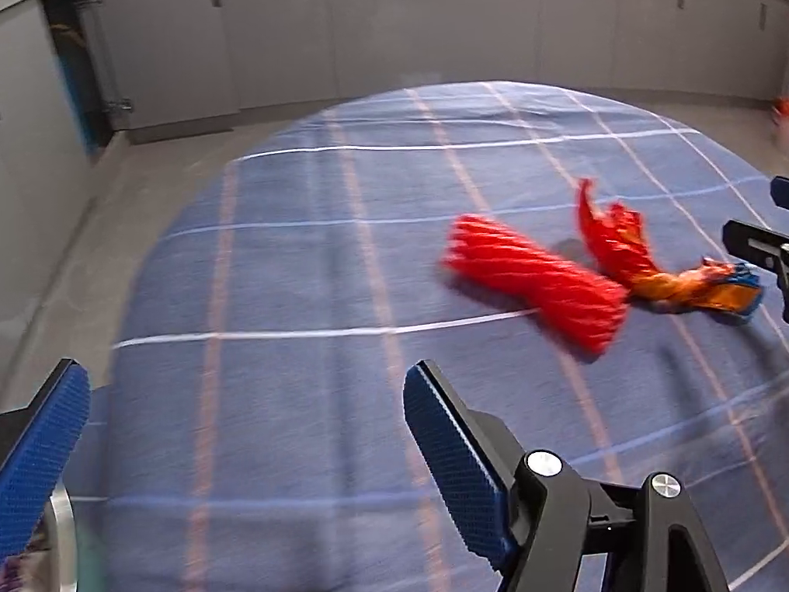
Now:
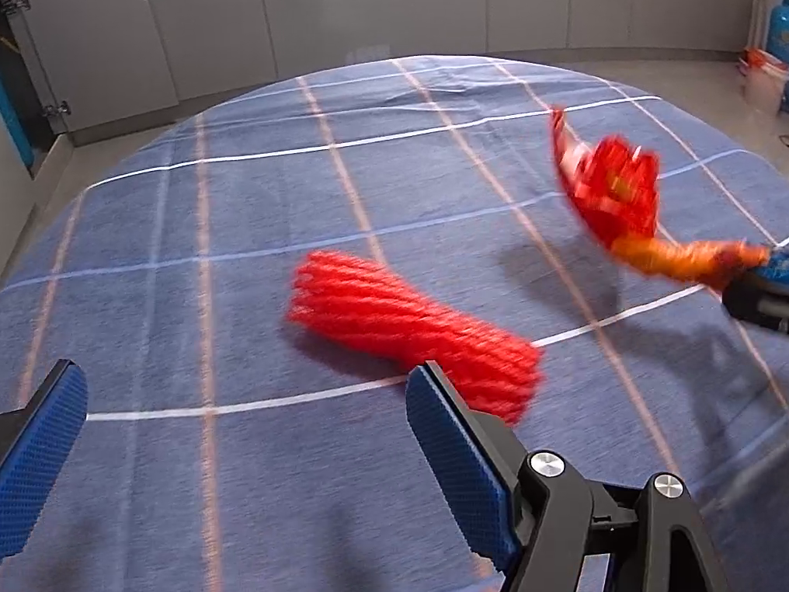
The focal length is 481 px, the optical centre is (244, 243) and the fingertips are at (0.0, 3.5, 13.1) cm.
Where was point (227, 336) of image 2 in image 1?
[392, 278]
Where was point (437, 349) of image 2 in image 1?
[560, 284]
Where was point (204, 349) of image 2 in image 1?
[376, 286]
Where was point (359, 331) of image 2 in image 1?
[503, 271]
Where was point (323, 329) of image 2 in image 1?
[473, 271]
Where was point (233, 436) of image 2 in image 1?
[410, 348]
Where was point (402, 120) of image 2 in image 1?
[499, 132]
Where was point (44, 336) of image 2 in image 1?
[229, 271]
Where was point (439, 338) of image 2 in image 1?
[561, 275]
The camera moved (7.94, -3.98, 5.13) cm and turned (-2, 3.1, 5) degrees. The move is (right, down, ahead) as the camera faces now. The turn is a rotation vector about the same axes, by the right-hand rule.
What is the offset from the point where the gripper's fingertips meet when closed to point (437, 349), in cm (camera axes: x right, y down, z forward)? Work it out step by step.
Match in image 1: (560, 284)
Lens distortion: large, but it has little effect on this depth
Without the rotation = (560, 284) rotated by (2, -3.1, -5) degrees = (525, 240)
Parallax in y = 240 - 349 = -109 px
Pixels from centre = 240 - 243 = -3 px
Depth = (focal length * move down - pixels from centre * move ahead) / parallax = (481 * (-3.98) - (-3) * 5.13) / (-109) = (-1914.38 - (-15.39)) / (-109) = -1898.99 / (-109) = 17.4 cm
Right of the camera ≈ 7.5 cm
Down from the camera ≈ 4.2 cm
From the fingertips = (right, down, depth) - fingertips = (7.5, 4.2, 17.4) - (0.0, 3.5, 13.1) = (7.5, 0.7, 4.3) cm
Is that point where the fingertips would close? no
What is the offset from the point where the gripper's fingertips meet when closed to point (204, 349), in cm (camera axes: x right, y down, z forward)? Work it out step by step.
Match in image 1: (376, 286)
Lens distortion: small
Without the rotation = (376, 286) rotated by (2, -3.1, -5) degrees = (351, 258)
Parallax in x = 351 - 204 = 147 px
Pixels from centre = 351 - 244 = 107 px
Depth = (focal length * move right - pixels from centre * move ahead) / parallax = (481 * 7.94 - 107 * 5.13) / 147 = (3819.14 - 548.91) / 147 = 3270.23 / 147 = 22.2 cm
Right of the camera = (x - centre x) * depth / focal length = (204 - 244) * 22.2 / 481 = -1.8 cm
Down from the camera = (y - centre y) * depth / focal length = (349 - 243) * 22.2 / 481 = 4.9 cm
From the fingertips = (right, down, depth) - fingertips = (-1.8, 4.9, 22.2) - (0.0, 3.5, 13.1) = (-1.8, 1.4, 9.1) cm
Is that point where the fingertips would close? no
